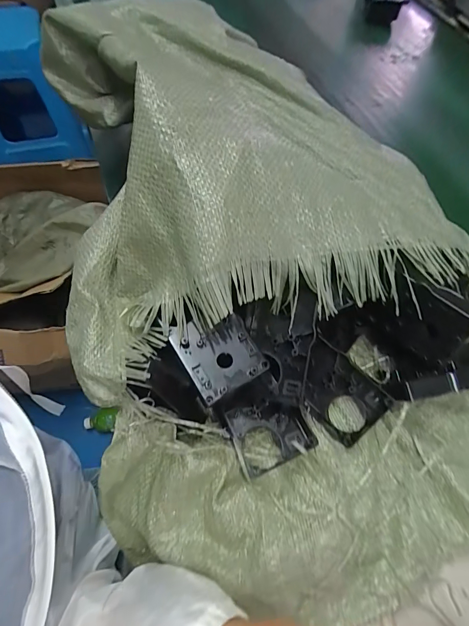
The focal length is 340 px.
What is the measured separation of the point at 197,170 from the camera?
0.770 ft

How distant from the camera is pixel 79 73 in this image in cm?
39.3

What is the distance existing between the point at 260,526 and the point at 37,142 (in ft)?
5.532

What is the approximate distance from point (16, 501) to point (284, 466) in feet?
0.632

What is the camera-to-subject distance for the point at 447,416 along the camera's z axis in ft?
1.055

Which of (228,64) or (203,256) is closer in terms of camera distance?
(203,256)

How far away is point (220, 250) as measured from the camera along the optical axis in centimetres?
23.3

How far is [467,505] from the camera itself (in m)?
0.265

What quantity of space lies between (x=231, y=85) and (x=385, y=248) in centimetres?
26.5

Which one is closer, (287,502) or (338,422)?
(287,502)

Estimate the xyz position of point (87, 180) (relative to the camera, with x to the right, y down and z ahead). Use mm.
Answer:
(-471, -424, 1083)

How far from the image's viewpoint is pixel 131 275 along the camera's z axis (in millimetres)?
280

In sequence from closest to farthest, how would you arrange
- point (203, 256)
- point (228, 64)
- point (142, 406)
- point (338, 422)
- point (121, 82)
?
point (203, 256)
point (142, 406)
point (338, 422)
point (121, 82)
point (228, 64)

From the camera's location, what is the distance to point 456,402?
328mm

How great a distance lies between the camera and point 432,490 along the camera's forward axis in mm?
285

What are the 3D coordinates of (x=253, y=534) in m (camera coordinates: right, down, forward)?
(0.015, 0.173, 0.265)

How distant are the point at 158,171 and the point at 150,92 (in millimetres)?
59

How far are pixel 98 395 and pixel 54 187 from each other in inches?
45.12

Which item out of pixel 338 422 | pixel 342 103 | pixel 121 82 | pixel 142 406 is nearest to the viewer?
pixel 142 406

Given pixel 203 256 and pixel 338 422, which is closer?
pixel 203 256

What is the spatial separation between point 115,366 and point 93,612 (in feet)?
0.606

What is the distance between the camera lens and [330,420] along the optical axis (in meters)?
0.321

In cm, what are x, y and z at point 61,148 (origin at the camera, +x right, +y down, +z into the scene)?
(-72.5, -68.9, 142.2)
